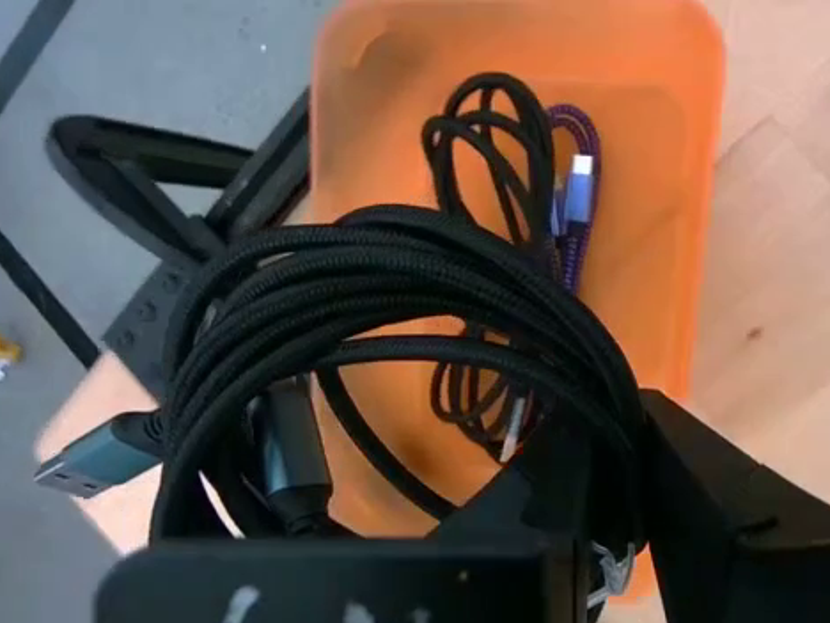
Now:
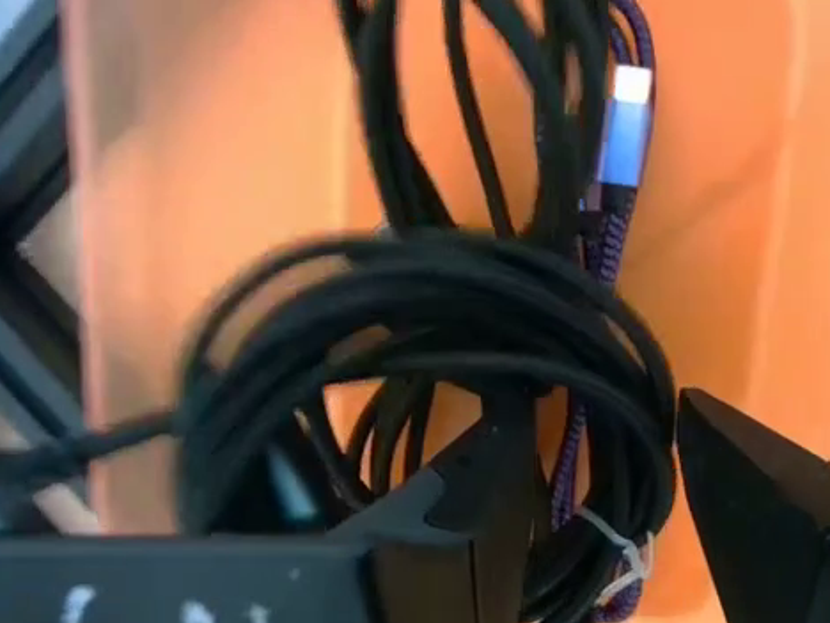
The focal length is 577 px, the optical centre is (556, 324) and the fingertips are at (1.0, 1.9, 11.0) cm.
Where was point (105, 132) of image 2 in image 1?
[318, 176]
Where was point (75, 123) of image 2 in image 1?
[311, 174]
